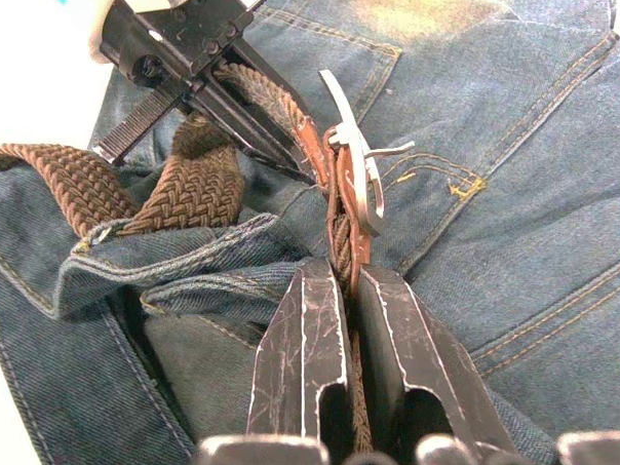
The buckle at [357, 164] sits 0.097 metres from the camera.
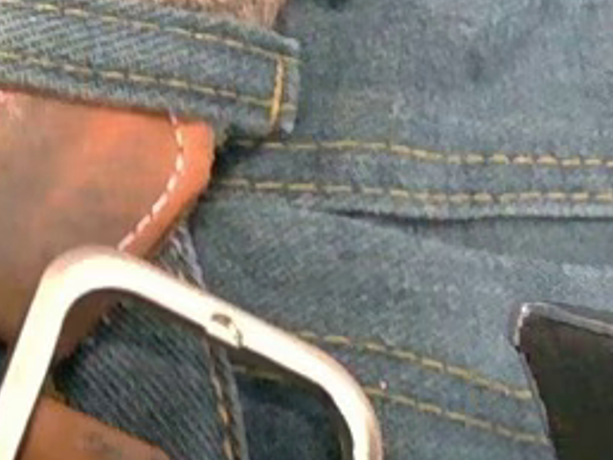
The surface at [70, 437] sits 0.090 metres from the camera.
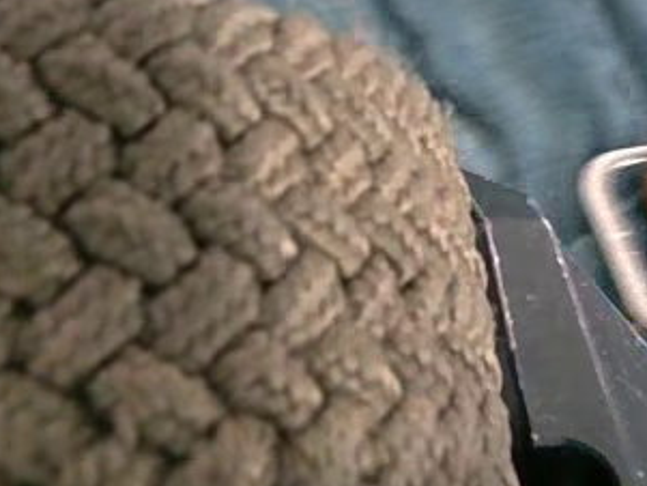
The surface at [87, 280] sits 0.048 metres from the camera.
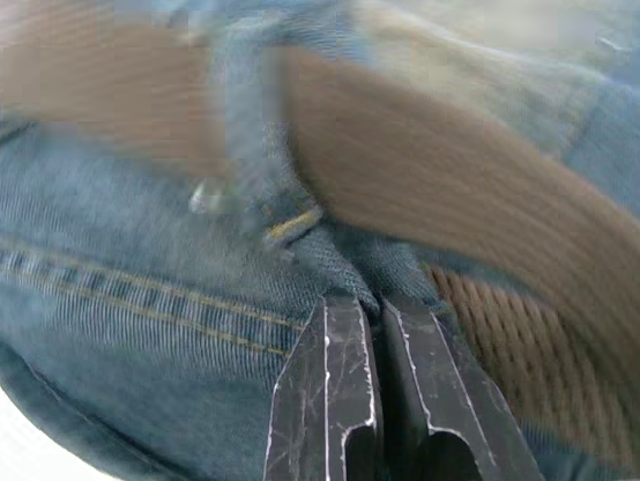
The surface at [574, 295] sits 0.094 metres from the camera.
